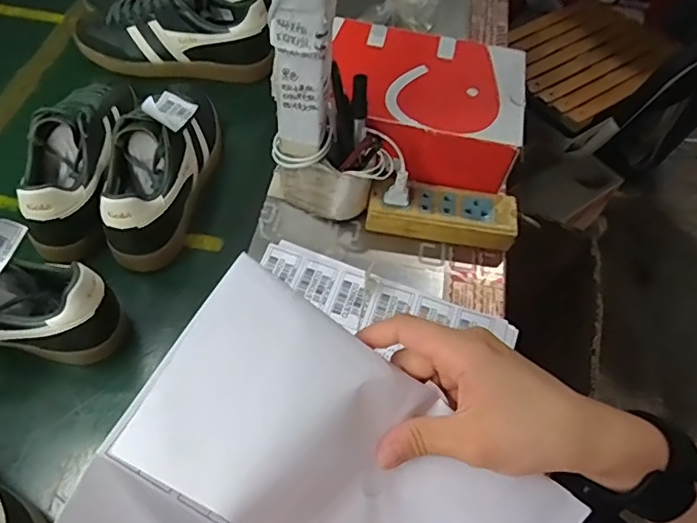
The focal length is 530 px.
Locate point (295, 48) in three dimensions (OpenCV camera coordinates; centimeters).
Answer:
(-4.4, -17.2, 42.9)

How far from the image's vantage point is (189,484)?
0.228 meters

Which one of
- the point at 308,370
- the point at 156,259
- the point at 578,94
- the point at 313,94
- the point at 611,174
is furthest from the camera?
the point at 611,174

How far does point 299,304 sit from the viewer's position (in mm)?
285

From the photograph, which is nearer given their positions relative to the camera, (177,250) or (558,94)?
(177,250)

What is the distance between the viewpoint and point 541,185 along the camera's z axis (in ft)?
4.418

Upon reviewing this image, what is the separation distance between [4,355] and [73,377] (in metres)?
0.075

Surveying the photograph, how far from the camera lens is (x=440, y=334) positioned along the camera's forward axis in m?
0.288

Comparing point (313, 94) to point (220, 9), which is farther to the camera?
point (220, 9)

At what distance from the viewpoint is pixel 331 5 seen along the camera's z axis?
40.7 centimetres

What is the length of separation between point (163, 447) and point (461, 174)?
0.439 metres

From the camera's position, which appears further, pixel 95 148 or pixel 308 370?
pixel 95 148

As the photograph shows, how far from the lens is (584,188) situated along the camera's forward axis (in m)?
1.303

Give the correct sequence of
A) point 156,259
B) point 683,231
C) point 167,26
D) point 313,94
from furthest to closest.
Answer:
point 683,231
point 167,26
point 156,259
point 313,94

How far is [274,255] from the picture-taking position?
53.8 centimetres

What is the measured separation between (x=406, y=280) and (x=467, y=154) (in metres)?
0.145

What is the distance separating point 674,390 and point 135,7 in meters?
1.336

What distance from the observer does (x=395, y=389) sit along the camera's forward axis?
0.969 ft

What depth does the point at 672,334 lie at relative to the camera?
4.550ft

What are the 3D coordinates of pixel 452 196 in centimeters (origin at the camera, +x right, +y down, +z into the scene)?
(11.0, -6.9, 57.0)

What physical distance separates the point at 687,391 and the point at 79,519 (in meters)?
1.397

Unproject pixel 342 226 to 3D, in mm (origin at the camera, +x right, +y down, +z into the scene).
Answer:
(-7, -38, 579)

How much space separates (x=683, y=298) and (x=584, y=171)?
0.494 metres
